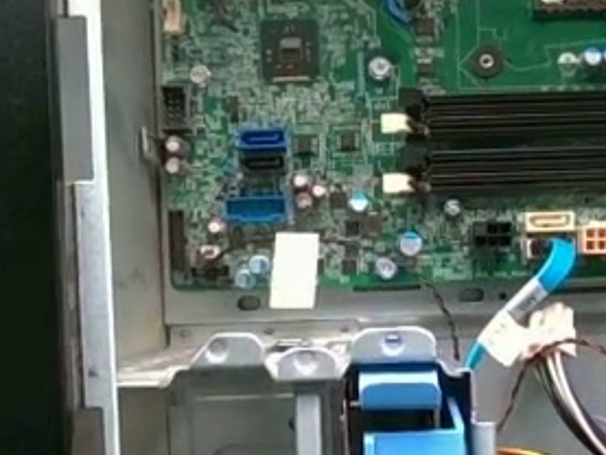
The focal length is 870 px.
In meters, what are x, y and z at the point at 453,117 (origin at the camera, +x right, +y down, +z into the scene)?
(0.054, -0.039, 0.314)

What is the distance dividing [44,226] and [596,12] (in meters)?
0.231

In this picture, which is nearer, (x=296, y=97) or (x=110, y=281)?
(x=110, y=281)

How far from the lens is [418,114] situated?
0.307m

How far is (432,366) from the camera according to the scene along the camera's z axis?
0.177m

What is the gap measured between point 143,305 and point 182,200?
0.156 feet

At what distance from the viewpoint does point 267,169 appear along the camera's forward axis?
12.47 inches

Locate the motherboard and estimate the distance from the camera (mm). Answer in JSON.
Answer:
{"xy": [523, 25], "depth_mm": 321}

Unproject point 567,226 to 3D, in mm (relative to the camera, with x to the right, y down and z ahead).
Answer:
(95, 0, 308)

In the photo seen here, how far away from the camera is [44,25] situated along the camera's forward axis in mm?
169

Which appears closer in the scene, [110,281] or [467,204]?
[110,281]

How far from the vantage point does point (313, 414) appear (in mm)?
179

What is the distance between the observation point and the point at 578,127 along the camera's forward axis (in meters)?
0.311

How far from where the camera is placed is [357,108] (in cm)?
32.2

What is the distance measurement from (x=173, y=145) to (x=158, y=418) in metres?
0.100

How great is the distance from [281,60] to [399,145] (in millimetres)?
53

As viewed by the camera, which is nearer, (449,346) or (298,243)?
(298,243)

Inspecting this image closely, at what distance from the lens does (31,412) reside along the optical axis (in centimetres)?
16.3
